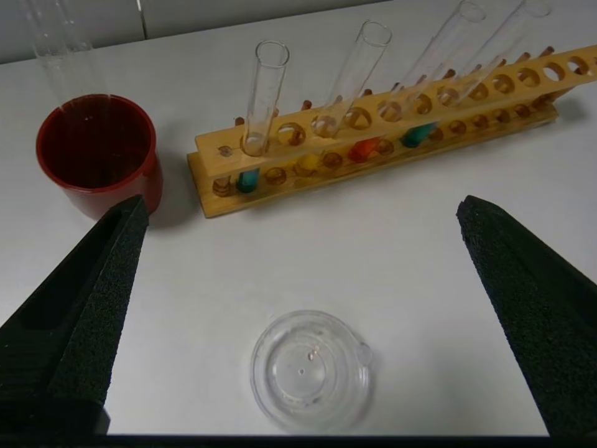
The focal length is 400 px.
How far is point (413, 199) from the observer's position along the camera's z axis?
41.4 cm

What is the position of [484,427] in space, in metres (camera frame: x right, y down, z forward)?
(0.155, 0.170, 0.347)

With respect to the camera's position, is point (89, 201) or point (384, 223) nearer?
point (89, 201)

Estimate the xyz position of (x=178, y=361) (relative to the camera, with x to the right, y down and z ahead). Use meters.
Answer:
(-0.098, 0.112, 0.320)

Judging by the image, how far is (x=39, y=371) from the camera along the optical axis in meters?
0.064

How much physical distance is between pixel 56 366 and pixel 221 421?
0.911ft

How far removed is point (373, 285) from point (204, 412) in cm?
18.0

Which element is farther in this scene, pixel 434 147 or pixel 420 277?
pixel 434 147

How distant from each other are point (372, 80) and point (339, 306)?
10.21 inches

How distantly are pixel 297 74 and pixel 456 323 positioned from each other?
30.1cm

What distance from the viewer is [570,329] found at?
0.080 meters

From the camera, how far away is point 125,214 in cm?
10.6

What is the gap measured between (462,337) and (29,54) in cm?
50.6

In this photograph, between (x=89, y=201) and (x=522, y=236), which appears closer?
(x=522, y=236)

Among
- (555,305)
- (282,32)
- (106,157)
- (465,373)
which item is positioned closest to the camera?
(555,305)

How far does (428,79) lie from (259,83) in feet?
0.449

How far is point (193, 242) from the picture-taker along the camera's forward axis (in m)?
0.355

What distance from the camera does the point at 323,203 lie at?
0.393 meters

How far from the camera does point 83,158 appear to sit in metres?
0.314

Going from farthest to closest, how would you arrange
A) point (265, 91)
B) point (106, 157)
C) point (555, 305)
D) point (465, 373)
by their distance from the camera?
point (465, 373) → point (106, 157) → point (265, 91) → point (555, 305)

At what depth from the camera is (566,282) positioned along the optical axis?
8.9 centimetres

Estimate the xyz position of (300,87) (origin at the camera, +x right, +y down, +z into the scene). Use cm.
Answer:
(0.2, -14.9, 43.7)

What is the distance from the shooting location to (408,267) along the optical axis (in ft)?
1.270
